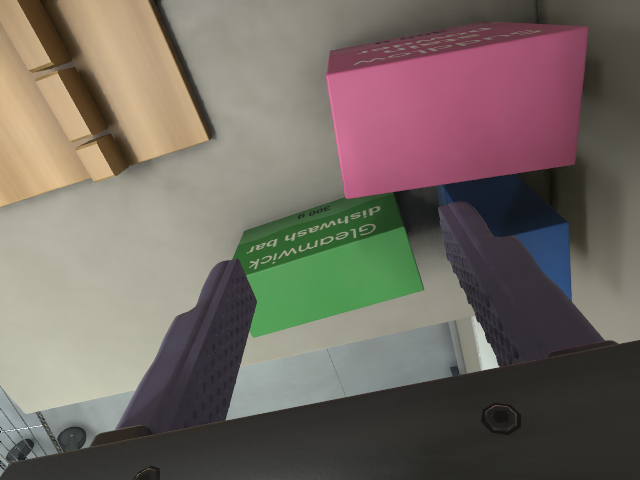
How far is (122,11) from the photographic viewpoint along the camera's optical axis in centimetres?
24.5

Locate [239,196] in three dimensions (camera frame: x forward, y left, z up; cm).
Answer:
(30.5, 5.7, 3.1)

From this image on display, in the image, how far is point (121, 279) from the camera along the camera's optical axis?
0.341 m

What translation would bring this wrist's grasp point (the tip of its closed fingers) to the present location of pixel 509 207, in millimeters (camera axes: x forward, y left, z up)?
(66, -88, 22)

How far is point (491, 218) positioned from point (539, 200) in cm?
2.6

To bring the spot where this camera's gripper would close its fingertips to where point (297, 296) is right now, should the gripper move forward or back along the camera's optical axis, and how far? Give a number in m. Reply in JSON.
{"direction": "forward", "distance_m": 0.106}

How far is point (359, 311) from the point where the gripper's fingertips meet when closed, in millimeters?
204

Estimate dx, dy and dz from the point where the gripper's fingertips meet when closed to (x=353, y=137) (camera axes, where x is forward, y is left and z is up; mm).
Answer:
(15, -5, 46)

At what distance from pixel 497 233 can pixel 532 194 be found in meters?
0.040

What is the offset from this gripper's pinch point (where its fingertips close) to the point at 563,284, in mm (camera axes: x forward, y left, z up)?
(55, -110, -16)

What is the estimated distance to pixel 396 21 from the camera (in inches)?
9.85

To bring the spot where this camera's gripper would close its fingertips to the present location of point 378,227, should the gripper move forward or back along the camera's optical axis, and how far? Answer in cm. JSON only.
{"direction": "forward", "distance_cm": 9.1}

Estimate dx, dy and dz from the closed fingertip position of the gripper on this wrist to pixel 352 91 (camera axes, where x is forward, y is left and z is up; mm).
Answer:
(7, -4, 61)

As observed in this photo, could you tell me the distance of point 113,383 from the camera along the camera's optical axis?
0.395 meters

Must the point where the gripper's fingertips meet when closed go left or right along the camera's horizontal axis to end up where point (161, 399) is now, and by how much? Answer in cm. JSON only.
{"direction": "left", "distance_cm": 4.3}

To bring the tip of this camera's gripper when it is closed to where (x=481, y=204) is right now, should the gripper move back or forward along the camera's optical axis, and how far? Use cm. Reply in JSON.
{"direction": "forward", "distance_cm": 7.7}

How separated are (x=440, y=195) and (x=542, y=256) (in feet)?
0.312

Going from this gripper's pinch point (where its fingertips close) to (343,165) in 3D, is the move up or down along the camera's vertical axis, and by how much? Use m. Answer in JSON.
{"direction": "up", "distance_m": 0.036}

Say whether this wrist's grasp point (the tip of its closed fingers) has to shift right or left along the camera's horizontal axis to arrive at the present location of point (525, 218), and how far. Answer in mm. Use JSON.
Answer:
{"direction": "right", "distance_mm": 90}

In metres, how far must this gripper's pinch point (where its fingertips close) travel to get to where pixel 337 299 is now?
0.110
